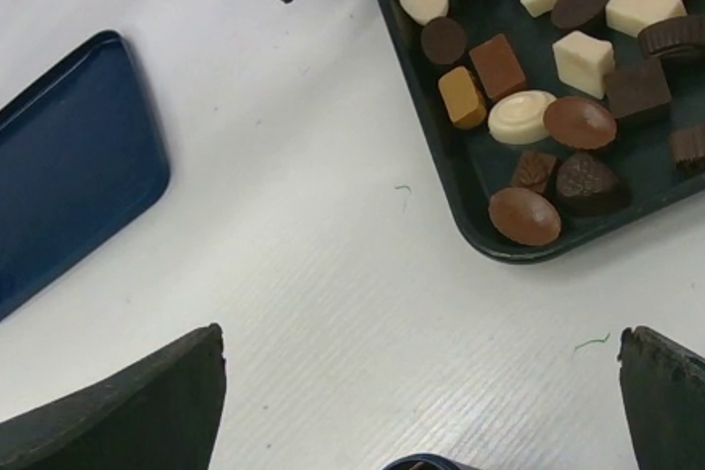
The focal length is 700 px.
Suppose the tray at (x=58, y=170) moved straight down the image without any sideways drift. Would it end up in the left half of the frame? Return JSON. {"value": "yes"}
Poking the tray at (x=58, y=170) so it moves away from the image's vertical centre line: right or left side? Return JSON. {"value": "right"}
